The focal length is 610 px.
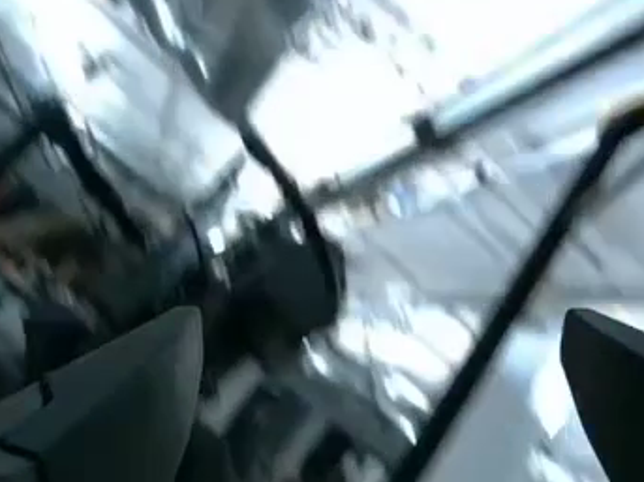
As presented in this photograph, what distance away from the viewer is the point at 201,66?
2.82 metres

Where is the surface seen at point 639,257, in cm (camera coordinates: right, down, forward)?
(113.6, 6.0, 215.2)

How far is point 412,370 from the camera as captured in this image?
351.0cm

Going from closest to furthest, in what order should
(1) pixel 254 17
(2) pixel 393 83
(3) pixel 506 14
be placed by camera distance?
(3) pixel 506 14
(2) pixel 393 83
(1) pixel 254 17

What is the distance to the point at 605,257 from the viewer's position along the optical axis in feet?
7.46

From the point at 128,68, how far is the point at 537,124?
83.59 inches

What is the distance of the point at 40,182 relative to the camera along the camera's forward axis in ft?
9.79

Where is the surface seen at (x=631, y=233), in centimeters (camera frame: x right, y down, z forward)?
(107.8, -2.7, 209.1)

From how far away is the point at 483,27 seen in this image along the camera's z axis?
1.69 metres

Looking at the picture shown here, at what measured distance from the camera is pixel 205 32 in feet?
8.56

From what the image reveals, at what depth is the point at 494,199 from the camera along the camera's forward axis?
2.37 m

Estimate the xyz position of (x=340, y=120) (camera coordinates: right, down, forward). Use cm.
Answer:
(7.9, -50.1, 252.3)

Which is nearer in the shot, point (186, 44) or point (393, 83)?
point (393, 83)

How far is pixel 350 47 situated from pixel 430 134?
0.43m

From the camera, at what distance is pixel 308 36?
2225 millimetres

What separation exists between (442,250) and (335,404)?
3.791ft

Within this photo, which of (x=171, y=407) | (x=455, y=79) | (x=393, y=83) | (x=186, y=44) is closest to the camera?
(x=171, y=407)

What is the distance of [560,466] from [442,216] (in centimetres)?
145.5

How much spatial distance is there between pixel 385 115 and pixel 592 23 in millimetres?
1039

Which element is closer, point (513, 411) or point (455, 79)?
point (455, 79)

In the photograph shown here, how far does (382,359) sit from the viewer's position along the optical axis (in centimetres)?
353.4

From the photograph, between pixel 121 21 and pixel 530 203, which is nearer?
pixel 530 203

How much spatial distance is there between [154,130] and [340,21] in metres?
1.74
